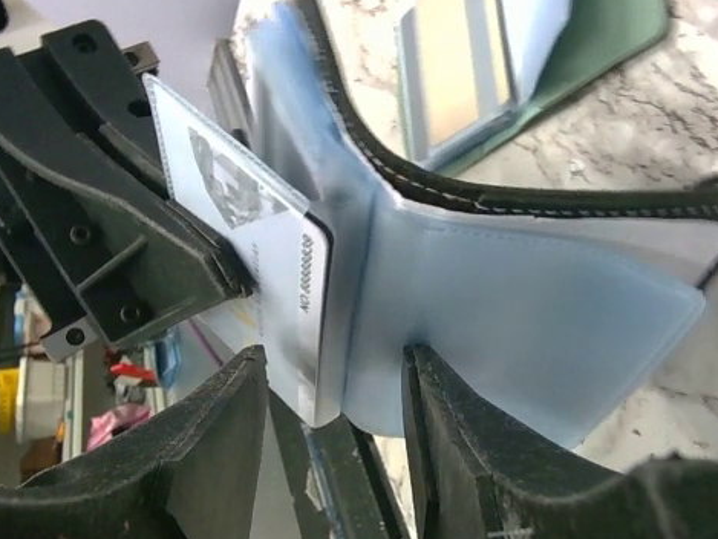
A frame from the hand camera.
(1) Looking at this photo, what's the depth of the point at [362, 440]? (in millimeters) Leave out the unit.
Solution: 393
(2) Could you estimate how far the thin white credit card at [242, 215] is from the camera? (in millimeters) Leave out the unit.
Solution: 128
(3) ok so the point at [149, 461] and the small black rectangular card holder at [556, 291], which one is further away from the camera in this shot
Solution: small black rectangular card holder at [556, 291]
